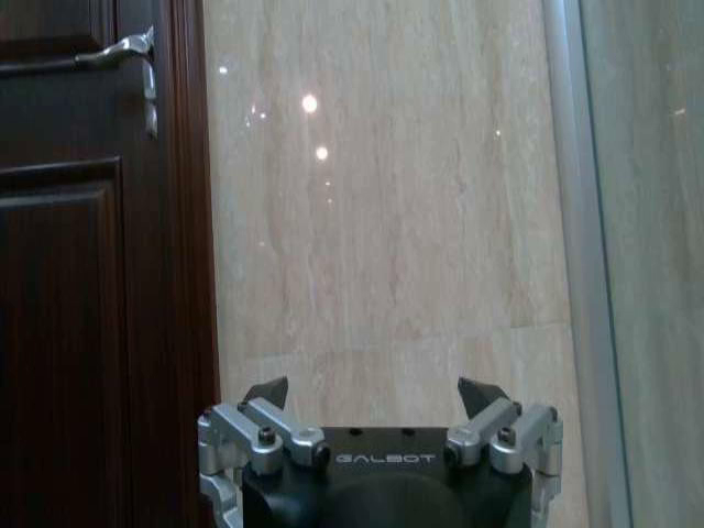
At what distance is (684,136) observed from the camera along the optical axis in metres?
0.519

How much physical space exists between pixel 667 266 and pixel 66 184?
37.57 inches

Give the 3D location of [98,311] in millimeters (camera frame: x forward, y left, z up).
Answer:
(601, 439, -55)

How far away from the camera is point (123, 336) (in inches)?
23.59

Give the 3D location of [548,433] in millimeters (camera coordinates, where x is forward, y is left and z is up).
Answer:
(151, -82, -53)

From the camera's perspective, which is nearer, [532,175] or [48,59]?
[532,175]

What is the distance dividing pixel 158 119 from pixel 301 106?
20.9 centimetres

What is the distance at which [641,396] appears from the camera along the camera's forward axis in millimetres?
489

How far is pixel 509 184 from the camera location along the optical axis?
1.709 feet

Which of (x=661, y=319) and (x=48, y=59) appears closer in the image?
(x=661, y=319)

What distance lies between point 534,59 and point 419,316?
337mm

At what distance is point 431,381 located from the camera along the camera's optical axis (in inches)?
19.76

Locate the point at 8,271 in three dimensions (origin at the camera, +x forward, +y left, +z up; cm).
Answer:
(60.4, 59.3, -0.3)

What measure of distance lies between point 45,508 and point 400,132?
0.737m

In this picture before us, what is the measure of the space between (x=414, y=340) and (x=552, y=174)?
0.903 ft

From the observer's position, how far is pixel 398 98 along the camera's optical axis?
526 mm

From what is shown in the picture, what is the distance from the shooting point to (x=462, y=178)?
20.49 inches

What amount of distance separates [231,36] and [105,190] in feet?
1.004

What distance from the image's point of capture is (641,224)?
493mm

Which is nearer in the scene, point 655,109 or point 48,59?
point 655,109

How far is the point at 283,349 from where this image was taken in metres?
0.503
